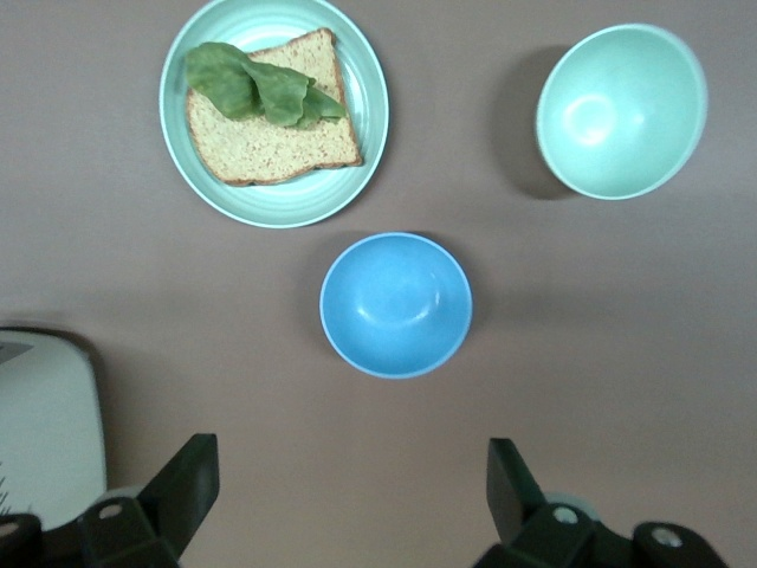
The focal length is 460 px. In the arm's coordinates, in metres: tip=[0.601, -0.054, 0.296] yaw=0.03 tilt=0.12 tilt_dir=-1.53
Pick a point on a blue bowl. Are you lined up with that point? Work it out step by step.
Blue bowl: at (396, 303)
Where the gripper would land: (370, 292)
Error right in the image ≈ 0.026 m
Error up in the image ≈ -0.012 m
Image right, in the arm's axes = (cos(yaw), sin(yaw)) = (cos(0.03), sin(0.03)) = (1.000, 0.030)
Image up, in the arm's axes = (-sin(yaw), cos(yaw)) = (-0.030, 1.000)
Move = error right · image right + error up · image up = 0.026 · (1.000, 0.030) + (-0.012) · (-0.030, 1.000) = (0.026, -0.011) m
New position = tip + move = (0.601, -0.054) + (0.026, -0.011) = (0.627, -0.065) m
Distance to move = √(0.026² + (-0.011)²) = 0.028 m
Lined up (within 0.02 m)? 0.028 ≥ 0.02, so no
